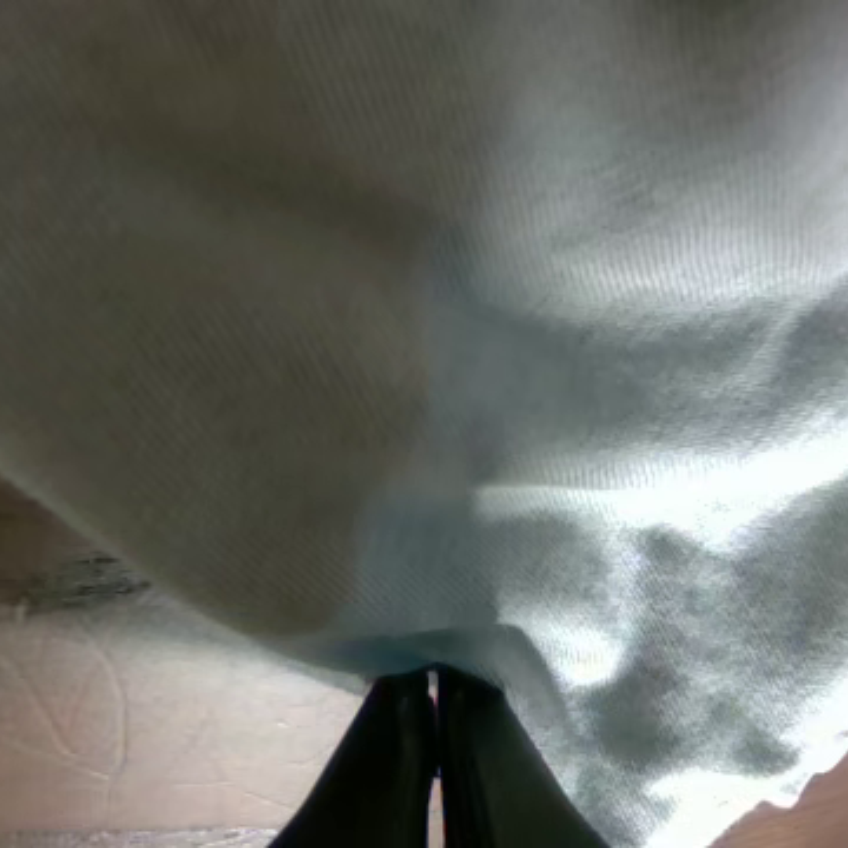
**For the fingers to point straight at the cream garment at pixel [578, 340], how much horizontal and vertical travel is needed?
(A) right by 14 mm, down by 48 mm
(B) right by 14 mm, up by 48 mm**
B

